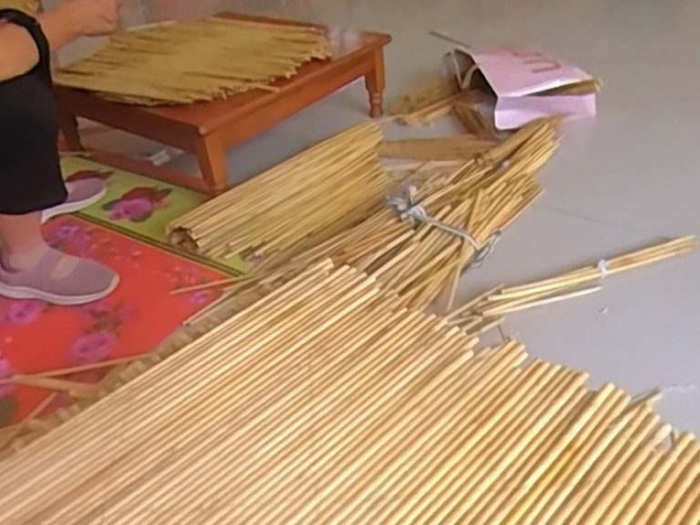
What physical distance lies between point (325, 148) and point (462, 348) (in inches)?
41.49

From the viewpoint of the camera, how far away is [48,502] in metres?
0.510

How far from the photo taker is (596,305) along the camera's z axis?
111.9cm

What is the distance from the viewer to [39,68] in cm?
102.4

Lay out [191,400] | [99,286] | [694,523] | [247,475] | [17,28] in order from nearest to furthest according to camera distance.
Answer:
[694,523] < [247,475] < [191,400] < [17,28] < [99,286]

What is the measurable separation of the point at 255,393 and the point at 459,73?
148.5 cm

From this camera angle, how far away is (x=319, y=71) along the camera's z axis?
1596 mm

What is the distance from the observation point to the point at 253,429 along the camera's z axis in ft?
1.831

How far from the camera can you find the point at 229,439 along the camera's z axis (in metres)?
0.550

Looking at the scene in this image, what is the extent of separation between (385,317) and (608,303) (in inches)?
24.47

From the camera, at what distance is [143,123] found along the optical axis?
148.9 centimetres

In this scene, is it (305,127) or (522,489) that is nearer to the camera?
(522,489)

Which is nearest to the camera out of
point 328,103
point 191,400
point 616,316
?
point 191,400

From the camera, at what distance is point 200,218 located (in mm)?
1371

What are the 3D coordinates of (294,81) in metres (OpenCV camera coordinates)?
(-0.137, -0.442, 1.535)

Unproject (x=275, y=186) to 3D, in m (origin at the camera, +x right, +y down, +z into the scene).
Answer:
(-0.175, -0.181, 1.483)

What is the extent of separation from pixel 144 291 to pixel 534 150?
3.196 ft

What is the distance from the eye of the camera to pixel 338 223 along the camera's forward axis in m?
1.429

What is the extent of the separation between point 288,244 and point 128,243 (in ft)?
1.233

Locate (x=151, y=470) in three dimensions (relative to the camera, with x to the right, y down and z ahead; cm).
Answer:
(-16.6, 17.4, 52.6)

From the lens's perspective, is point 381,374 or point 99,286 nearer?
point 381,374

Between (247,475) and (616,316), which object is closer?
(247,475)

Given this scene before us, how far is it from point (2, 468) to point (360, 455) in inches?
12.36
